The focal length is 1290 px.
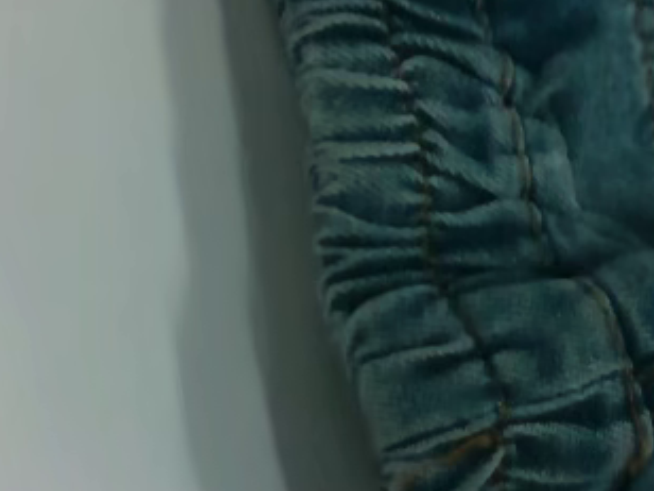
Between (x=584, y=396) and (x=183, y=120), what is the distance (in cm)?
7.6

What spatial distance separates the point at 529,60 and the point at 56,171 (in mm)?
87

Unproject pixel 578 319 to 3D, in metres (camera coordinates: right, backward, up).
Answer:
(0.040, -0.205, -0.012)

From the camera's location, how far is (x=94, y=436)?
7.01 inches

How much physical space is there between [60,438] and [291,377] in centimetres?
4.1

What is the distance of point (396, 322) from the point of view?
192 millimetres

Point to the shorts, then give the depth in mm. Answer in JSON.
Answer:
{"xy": [650, 230], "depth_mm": 246}

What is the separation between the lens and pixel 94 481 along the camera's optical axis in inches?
6.93

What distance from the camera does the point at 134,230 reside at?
192 mm

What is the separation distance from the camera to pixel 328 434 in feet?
0.665

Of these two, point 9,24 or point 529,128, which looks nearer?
point 9,24

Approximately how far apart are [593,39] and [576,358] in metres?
0.070

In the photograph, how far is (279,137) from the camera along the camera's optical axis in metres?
0.215

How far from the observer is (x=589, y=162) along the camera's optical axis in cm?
23.8

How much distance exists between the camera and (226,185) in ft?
0.672

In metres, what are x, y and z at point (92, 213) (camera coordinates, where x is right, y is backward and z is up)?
(-0.034, -0.189, 0.005)
